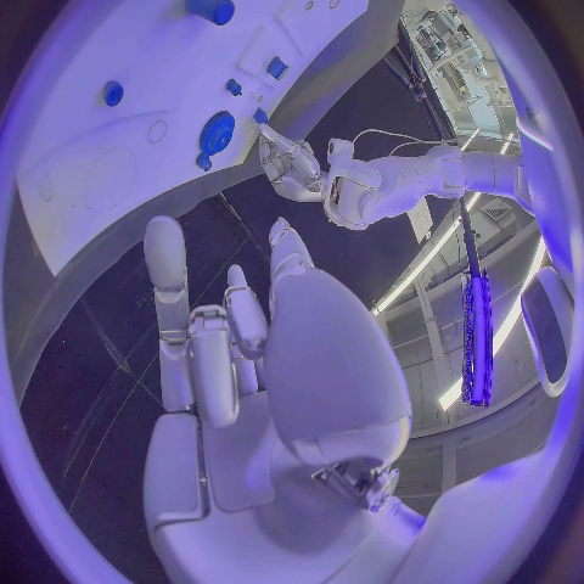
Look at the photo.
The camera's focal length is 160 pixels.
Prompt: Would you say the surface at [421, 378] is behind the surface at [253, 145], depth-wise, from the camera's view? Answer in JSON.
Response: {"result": true}

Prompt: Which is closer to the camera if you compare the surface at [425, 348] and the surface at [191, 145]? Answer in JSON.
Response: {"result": "surface at [191, 145]"}

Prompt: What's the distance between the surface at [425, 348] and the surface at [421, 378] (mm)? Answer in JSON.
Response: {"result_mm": 416}

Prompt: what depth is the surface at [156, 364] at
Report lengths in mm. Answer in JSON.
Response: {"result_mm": 537}

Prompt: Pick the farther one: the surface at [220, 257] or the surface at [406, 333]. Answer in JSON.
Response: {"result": "surface at [406, 333]"}

